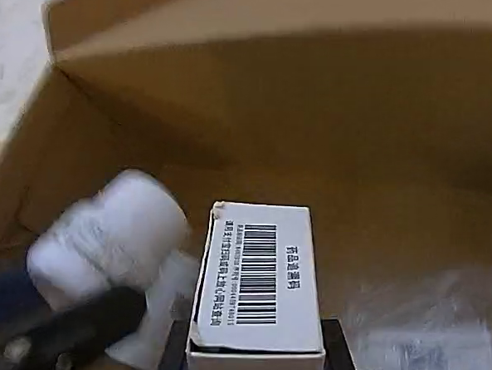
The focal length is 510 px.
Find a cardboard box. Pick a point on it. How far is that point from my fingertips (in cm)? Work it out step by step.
Where the fingertips would meet: at (250, 345), depth ≈ 12.9 cm
Cardboard box: at (257, 342), depth ≈ 9.8 cm
Ahead = object depth - fingertip depth = 9.8 - 12.9 = -3.1 cm
Right of the fingertips ≈ 0.1 cm
Down from the fingertips ≈ -0.9 cm
Straight-line distance = sqrt(ahead^2 + right^2 + down^2) = sqrt((-3.1)^2 + 0.1^2 + (-0.9)^2) = 3.2 cm
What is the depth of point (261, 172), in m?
0.258
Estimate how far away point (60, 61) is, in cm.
22.6
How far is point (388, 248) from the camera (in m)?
0.211
